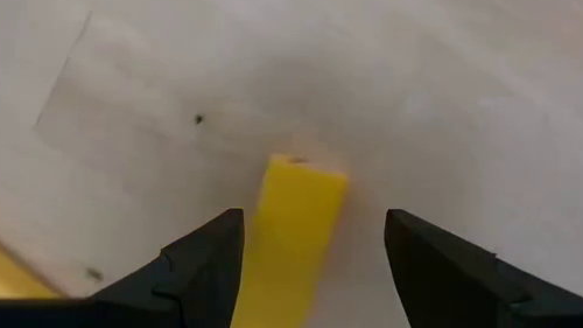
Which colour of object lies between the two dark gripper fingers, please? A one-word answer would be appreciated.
Yellow
what depth is the spot at 287,250 at
approximately 4.7 inches
Find the distance between the spot at 390,155 and the camera.
approximately 4.9 inches
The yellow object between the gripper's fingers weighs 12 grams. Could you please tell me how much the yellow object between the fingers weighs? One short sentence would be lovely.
The yellow object weighs 12 grams.
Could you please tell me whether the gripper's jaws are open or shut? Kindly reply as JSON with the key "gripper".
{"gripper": "open"}
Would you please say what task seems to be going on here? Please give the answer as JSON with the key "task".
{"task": "positioning the gripper to pick up a yellow object"}
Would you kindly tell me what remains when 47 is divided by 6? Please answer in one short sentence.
The remainder is 5.
